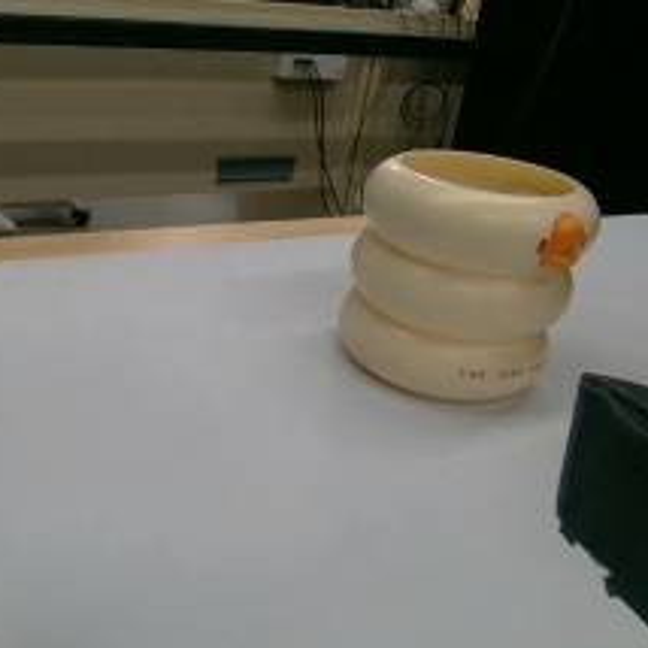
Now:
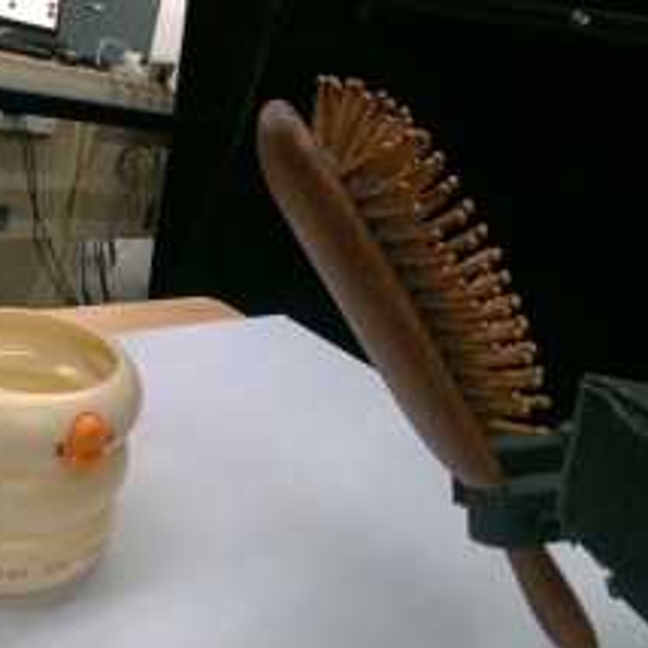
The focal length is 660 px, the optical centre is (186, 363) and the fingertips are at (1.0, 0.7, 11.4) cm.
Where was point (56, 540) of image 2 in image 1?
[512, 348]
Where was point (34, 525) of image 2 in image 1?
[495, 329]
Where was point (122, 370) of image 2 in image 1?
[583, 188]
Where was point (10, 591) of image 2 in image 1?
[459, 397]
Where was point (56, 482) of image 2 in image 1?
[520, 288]
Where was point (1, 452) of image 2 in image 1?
[477, 251]
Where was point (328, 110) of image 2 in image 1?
out of view
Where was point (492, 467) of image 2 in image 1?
out of view
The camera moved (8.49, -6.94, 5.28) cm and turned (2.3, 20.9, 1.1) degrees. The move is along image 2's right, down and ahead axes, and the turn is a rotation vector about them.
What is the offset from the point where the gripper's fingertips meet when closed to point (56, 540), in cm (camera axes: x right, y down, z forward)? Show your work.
In image 1: (512, 348)
Lens distortion: small
Without the rotation = (512, 348) rotated by (-2.3, -20.9, -1.1) degrees = (248, 372)
Shift in x = 248 - 56 = 192 px
Pixels from centre = 248 - 186 = 62 px
Depth = (focal length * move right - pixels from centre * move ahead) / shift = (660 * 8.49 - 62 * 5.28) / 192 = (5603.4 - 327.36) / 192 = 5276.04 / 192 = 27.5 cm
Right of the camera = (x - centre x) * depth / focal length = (56 - 186) * 27.5 / 660 = -5.4 cm
Down from the camera = (y - centre y) * depth / focal length = (540 - 363) * 27.5 / 660 = 7.4 cm
Offset = (right, down, depth) - fingertips = (-5.4, 7.4, 27.5) - (1.0, 0.7, 11.4) = (-6.4, 6.7, 16.1) cm
Between the fingers? no
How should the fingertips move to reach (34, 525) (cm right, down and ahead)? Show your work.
In image 1: (495, 329)
Lens distortion: small
Without the rotation = (495, 329) rotated by (-2.3, -20.9, -1.1) degrees = (234, 355)
Shift in x = 234 - 34 = 200 px
Pixels from centre = 234 - 186 = 48 px
Depth = (focal length * move right - pixels from centre * move ahead) / shift = (660 * 8.49 - 48 * 5.28) / 200 = (5603.4 - 253.44) / 200 = 5349.96 / 200 = 26.7 cm
Right of the camera = (x - centre x) * depth / focal length = (34 - 186) * 26.7 / 660 = -6.1 cm
Down from the camera = (y - centre y) * depth / focal length = (525 - 363) * 26.7 / 660 = 6.6 cm
Offset = (right, down, depth) - fingertips = (-6.1, 6.6, 26.7) - (1.0, 0.7, 11.4) = (-7.1, 5.9, 15.3) cm
Between the fingers? no
